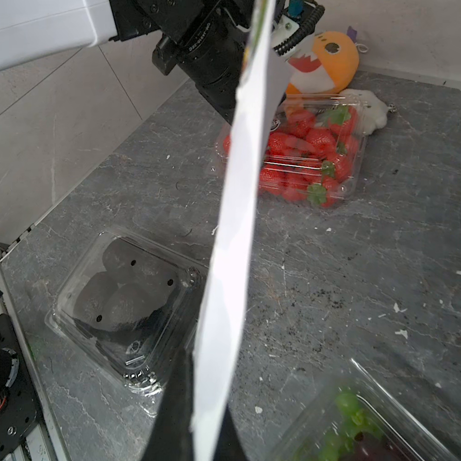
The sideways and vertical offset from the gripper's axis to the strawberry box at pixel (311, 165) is 15.3cm right and 7.6cm down.
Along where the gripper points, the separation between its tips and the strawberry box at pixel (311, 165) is 33.4cm.
